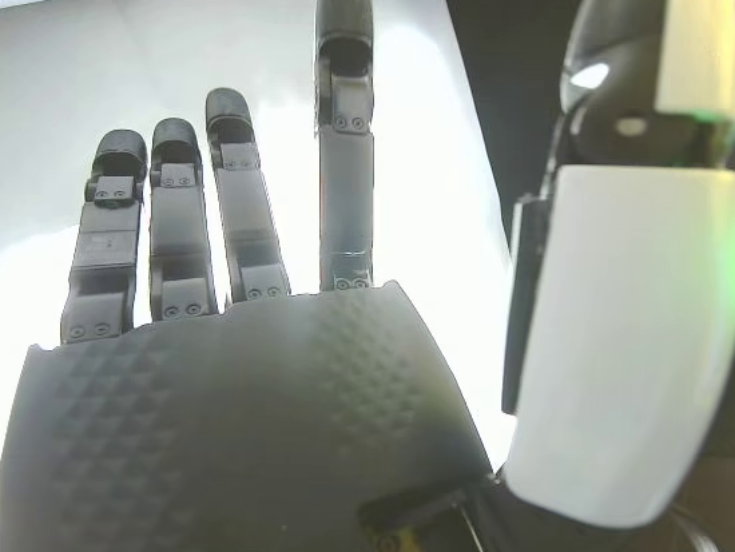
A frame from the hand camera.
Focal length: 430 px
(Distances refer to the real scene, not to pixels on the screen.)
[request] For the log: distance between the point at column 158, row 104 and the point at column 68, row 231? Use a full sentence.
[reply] The actual distance between the point at column 158, row 104 and the point at column 68, row 231 is close to 11.7 centimetres.
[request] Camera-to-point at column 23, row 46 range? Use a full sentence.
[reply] Seen from the camera, the point at column 23, row 46 lies at a depth of 26.8 centimetres.
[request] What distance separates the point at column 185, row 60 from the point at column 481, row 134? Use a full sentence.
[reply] The actual distance between the point at column 185, row 60 and the point at column 481, row 134 is close to 35.4 centimetres.
